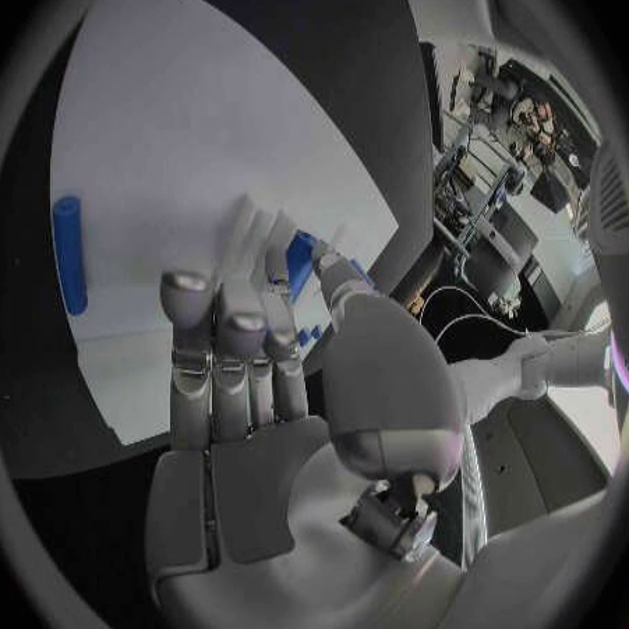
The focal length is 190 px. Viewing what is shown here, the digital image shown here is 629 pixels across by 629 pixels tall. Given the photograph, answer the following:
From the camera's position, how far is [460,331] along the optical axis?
7.454 feet

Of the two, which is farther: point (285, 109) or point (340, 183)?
point (340, 183)

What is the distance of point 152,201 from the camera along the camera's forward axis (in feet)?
0.226

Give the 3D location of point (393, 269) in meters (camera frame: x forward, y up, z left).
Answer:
(0.481, 0.096, -0.217)

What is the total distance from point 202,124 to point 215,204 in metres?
0.040

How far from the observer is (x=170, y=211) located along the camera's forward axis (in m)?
0.080

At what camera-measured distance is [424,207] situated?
33.2 centimetres

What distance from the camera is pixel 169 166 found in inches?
2.55

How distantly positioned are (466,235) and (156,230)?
139.3cm

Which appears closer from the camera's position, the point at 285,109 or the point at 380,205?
the point at 285,109

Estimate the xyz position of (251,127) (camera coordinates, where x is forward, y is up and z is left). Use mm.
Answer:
(80, 83, 34)

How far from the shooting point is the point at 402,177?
210 mm

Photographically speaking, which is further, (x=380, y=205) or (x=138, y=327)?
(x=380, y=205)

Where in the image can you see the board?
(186, 116)

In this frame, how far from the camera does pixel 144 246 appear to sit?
0.259 ft

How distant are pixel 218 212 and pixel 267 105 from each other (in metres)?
0.059

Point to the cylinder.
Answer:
(70, 253)

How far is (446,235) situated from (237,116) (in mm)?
1268

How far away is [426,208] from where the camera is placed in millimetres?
343
